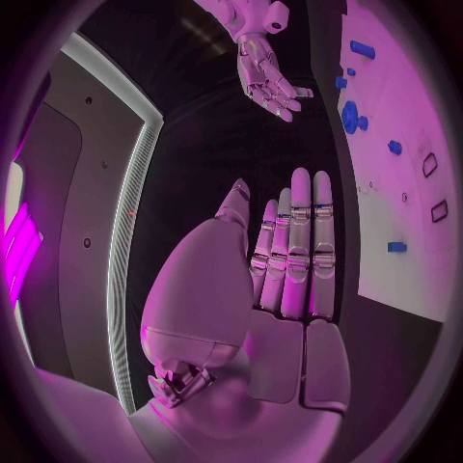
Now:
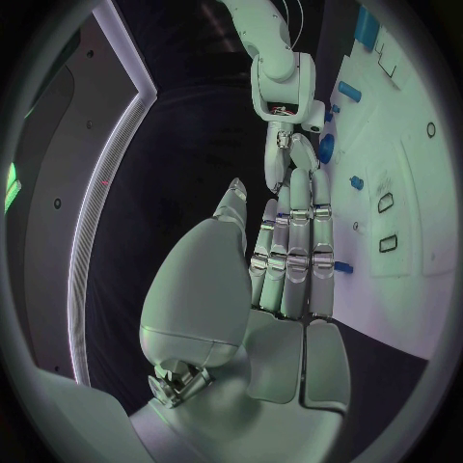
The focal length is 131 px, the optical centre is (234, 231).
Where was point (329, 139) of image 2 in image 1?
[350, 106]
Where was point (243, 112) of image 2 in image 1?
[251, 107]
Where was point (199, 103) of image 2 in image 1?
[205, 113]
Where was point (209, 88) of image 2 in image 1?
[212, 95]
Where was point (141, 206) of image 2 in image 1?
[168, 228]
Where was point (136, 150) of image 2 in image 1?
[154, 176]
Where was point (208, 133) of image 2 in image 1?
[221, 139]
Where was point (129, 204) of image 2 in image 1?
[157, 229]
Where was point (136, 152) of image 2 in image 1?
[154, 178]
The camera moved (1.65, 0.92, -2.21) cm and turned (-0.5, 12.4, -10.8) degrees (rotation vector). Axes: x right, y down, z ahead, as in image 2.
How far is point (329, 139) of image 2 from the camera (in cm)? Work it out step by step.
Same point in image 1: (350, 106)
Lens distortion: too large to triangulate
Depth by eye ≈ 22.9 cm
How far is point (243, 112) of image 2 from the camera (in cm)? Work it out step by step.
Same point in image 1: (251, 107)
Lens distortion: too large to triangulate
Depth by eye ≈ 73.7 cm
